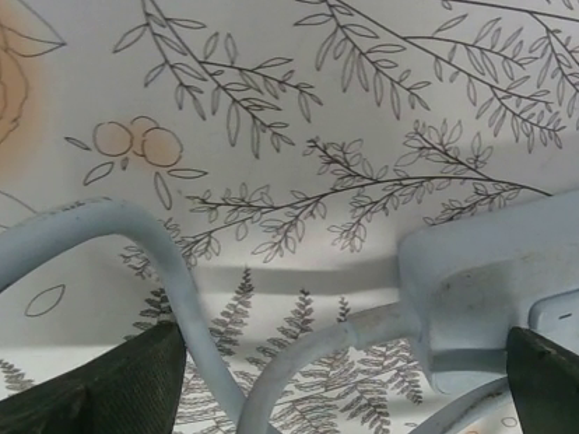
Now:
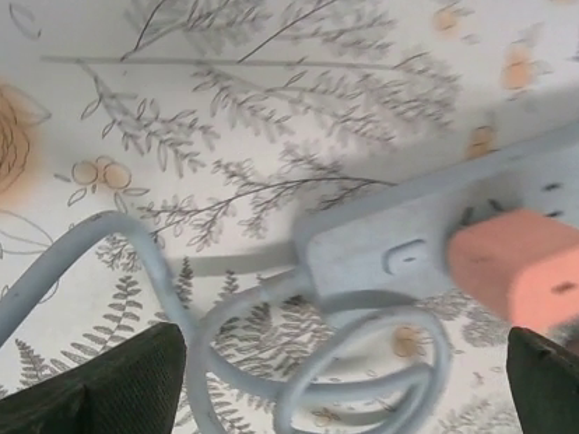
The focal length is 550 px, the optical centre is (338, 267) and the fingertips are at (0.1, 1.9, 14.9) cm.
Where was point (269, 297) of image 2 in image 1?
[358, 341]
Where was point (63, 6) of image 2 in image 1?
out of view
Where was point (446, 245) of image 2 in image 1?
out of view
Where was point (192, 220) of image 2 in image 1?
[263, 220]
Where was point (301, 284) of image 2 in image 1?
[408, 329]
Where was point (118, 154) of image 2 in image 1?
[166, 115]
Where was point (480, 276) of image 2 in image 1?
out of view
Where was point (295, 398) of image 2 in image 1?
out of view
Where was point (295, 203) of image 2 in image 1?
[411, 208]
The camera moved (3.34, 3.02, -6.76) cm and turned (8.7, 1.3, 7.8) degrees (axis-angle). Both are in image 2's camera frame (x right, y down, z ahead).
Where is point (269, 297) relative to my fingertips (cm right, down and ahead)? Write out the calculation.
In image 1: (358, 341)
Lens distortion: small
Corrected for the turn = (358, 341) rotated by (-8.7, -1.3, -7.8) degrees = (362, 425)
Parallax in y = 425 - 297 = 128 px
Pixels from centre = 425 - 267 = 158 px
Depth = (focal length * move down - pixels from centre * move ahead) / parallax = (550 * 3.02 - 158 * (-6.76)) / 128 = (1661 - (-1068.08)) / 128 = 2729.08 / 128 = 21.3 cm
Right of the camera = (x - centre x) * depth / focal length = (269 - 338) * 21.3 / 550 = -2.7 cm
Down from the camera = (y - centre y) * depth / focal length = (297 - 267) * 21.3 / 550 = 1.2 cm
From the fingertips = (right, down, depth) - fingertips = (-2.7, 1.2, 21.3) - (0.1, 1.9, 14.9) = (-2.8, -0.7, 6.4) cm
Would closing now pinch that exact spot? no
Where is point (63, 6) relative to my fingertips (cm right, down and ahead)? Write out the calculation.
In image 1: out of view, so can't triangulate
Depth ~ 17.4 cm
Right of the camera ~ -8.8 cm
Down from the camera ~ -8.4 cm
From the fingertips = (right, down, depth) - fingertips = (-8.8, -8.4, 17.4) - (0.1, 1.9, 14.9) = (-8.9, -10.3, 2.5) cm
Would closing now pinch that exact spot? no
